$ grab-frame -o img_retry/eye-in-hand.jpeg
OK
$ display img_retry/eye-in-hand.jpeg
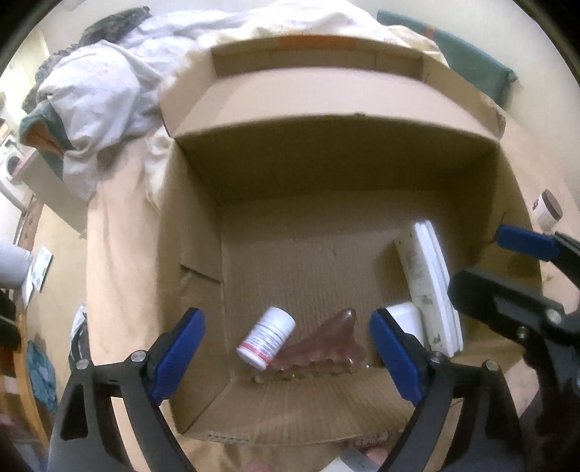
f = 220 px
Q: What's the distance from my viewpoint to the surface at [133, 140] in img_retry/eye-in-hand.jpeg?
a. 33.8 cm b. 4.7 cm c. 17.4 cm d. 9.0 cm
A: a.
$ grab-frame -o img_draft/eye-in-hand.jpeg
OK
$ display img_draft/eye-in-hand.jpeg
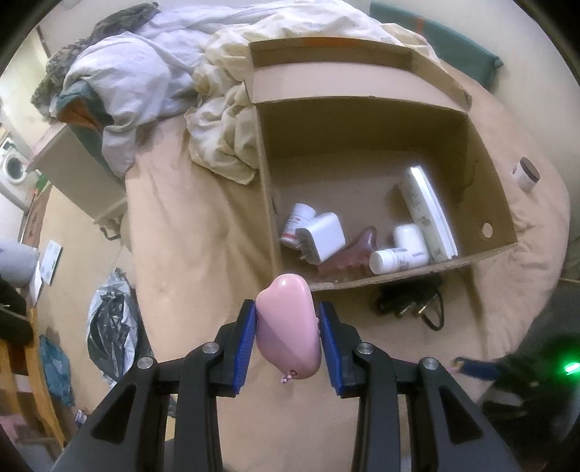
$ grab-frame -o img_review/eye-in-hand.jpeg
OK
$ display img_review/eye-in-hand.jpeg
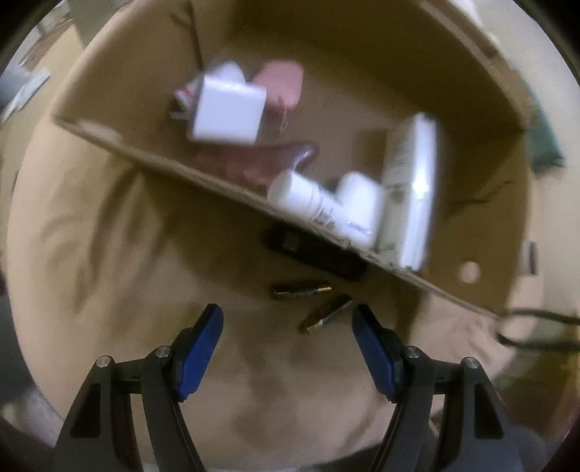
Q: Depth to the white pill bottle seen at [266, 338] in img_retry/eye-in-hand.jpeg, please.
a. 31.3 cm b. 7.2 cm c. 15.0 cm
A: c.
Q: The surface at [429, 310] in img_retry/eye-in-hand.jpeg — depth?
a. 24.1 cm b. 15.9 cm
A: b.
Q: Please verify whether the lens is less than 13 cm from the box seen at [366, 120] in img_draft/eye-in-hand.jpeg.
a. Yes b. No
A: b.
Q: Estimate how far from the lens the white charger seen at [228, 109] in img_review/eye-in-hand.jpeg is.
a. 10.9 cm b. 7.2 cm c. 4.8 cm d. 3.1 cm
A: a.
